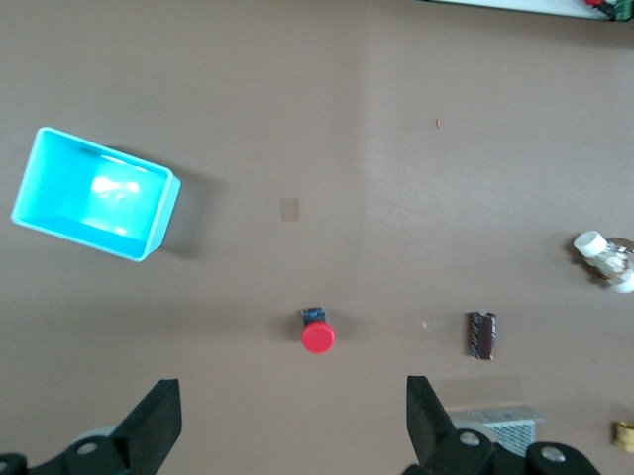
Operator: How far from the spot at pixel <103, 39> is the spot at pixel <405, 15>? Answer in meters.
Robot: 0.386 m
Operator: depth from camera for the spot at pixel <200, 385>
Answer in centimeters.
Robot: 51.5 cm
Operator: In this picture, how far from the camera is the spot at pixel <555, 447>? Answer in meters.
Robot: 0.097 m
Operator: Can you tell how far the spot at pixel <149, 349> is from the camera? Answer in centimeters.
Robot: 50.5 cm
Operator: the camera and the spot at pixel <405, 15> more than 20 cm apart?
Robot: yes
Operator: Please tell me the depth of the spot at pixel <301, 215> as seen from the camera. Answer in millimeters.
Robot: 511 mm
